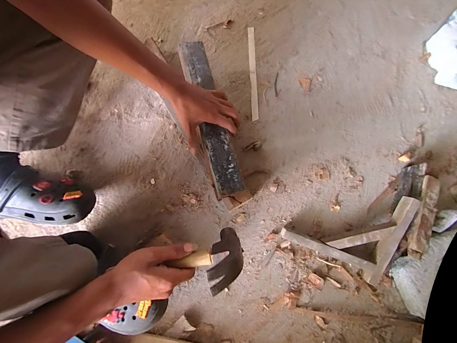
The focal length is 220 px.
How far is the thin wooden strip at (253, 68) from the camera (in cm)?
58.8
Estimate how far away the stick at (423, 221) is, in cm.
45.2
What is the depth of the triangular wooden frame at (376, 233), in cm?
48.0
